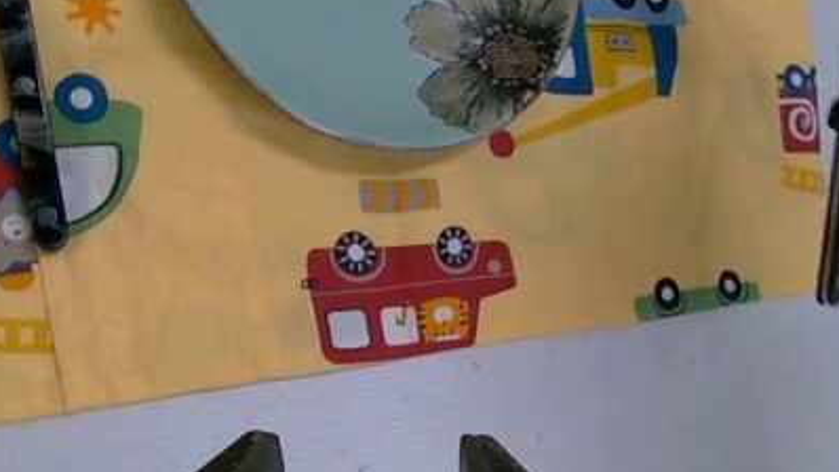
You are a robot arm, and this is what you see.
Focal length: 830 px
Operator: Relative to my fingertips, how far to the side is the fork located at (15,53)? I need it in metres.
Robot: 0.127 metres to the left
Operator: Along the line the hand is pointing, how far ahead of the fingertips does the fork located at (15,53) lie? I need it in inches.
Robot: approximately 7.1 inches
